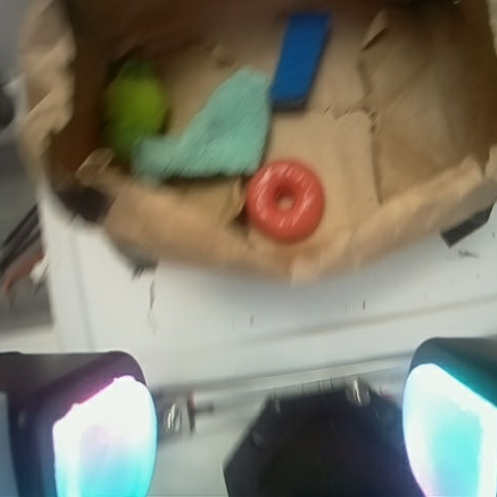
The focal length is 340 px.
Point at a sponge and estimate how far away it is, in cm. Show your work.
Pixel: (307, 33)
Edges: (281, 55), (316, 66)
Span in pixels = sqrt((316 - 281)^2 + (66 - 55)^2) = 37 px
Actual span ≈ 2.6 cm
Distance = focal length * actual span / span in pixels = 340 * 2.6 / 37 = 23.9 cm
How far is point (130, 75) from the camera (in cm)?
23.0
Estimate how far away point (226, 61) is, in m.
0.246
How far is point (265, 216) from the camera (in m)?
0.236
